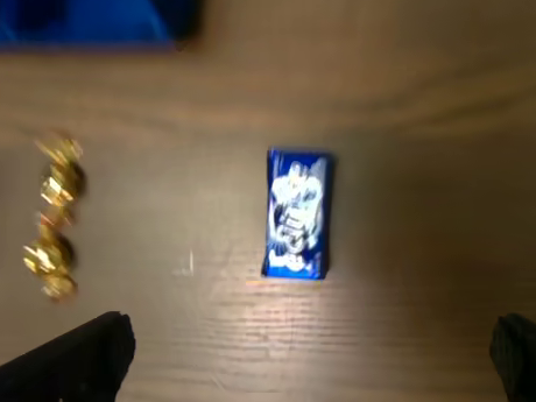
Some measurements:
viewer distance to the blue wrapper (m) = 0.223
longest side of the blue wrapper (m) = 0.076
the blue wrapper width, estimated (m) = 0.037
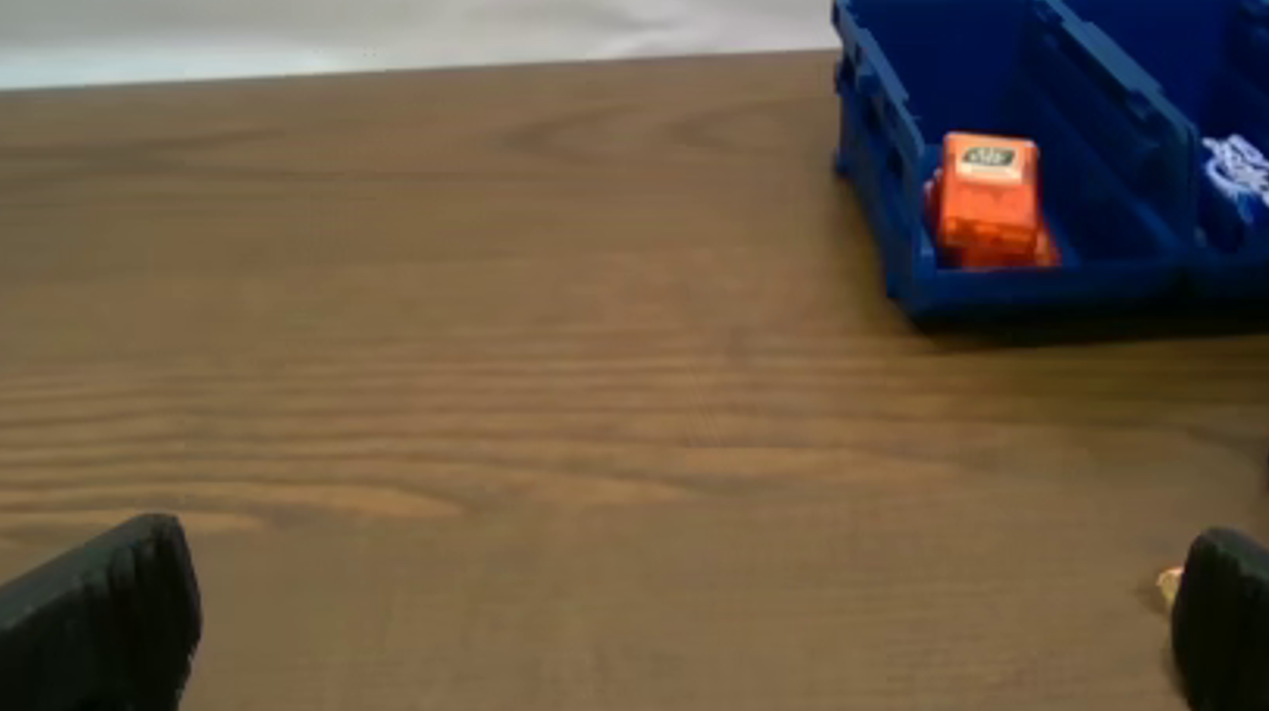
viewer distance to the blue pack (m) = 0.428
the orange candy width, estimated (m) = 0.041
